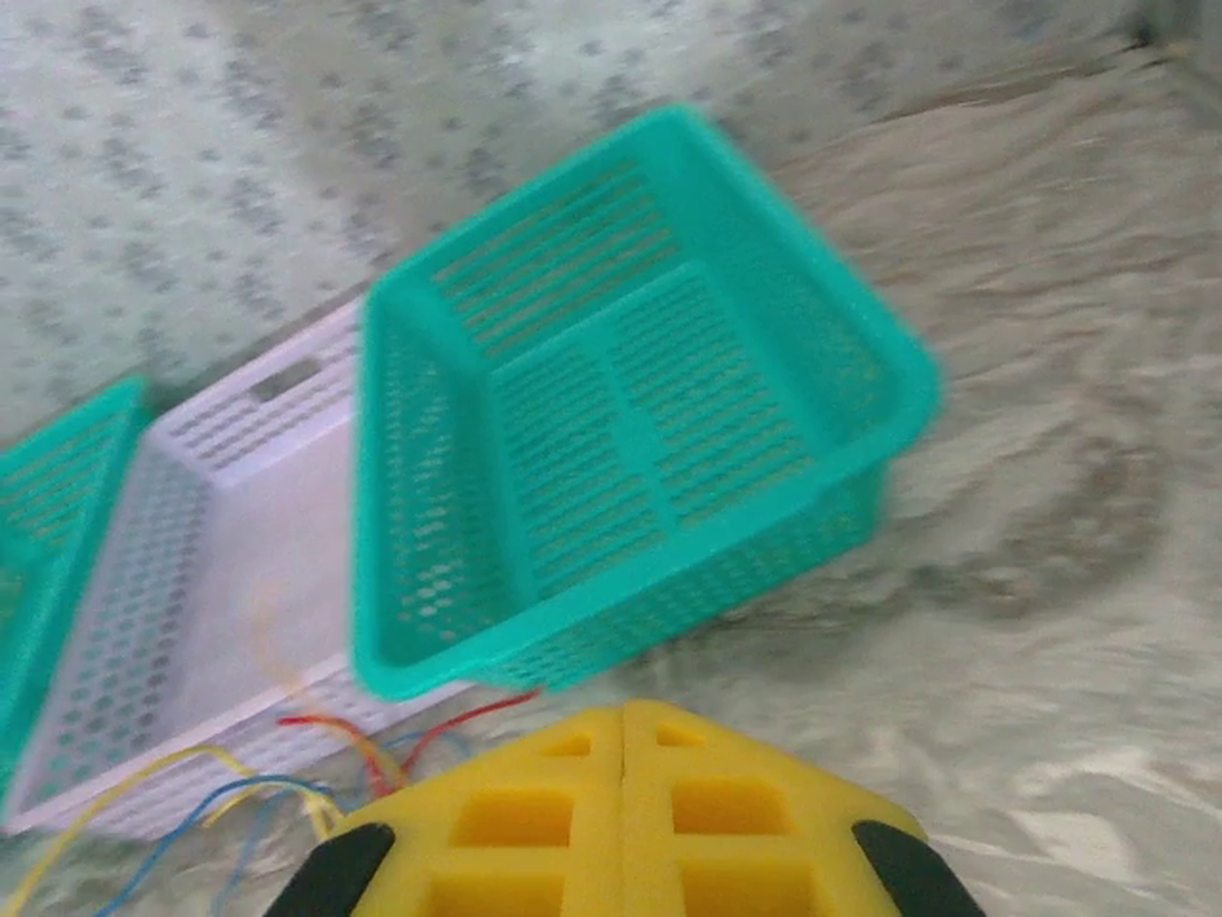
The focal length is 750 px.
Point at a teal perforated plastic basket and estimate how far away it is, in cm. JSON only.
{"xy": [638, 400], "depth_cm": 48.5}
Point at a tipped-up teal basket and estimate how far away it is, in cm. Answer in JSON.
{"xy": [62, 478], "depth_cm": 67.5}
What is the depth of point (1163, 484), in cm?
31.3
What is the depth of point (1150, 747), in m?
0.261
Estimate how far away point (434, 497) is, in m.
0.425
